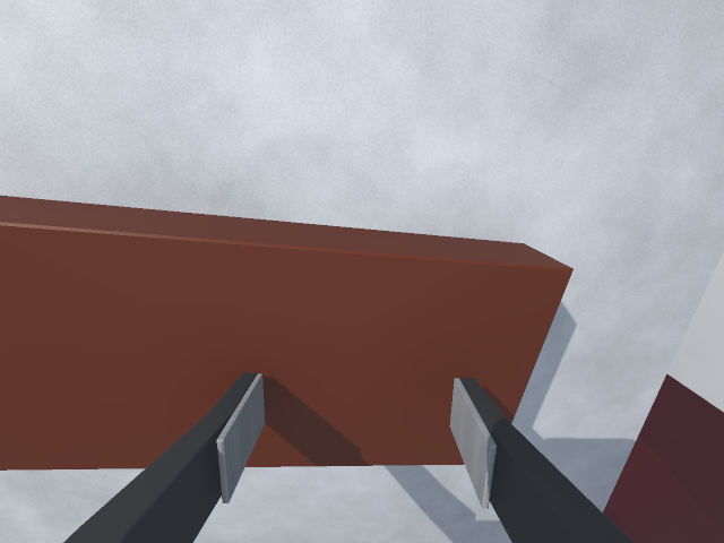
Operator: distance from camera to the box at (268, 304)?
Robot: 10.9 cm.
Operator: distance from camera to point (691, 180)?
Robot: 14.4 cm.
Operator: distance from camera to point (348, 179)?
Robot: 12.9 cm.
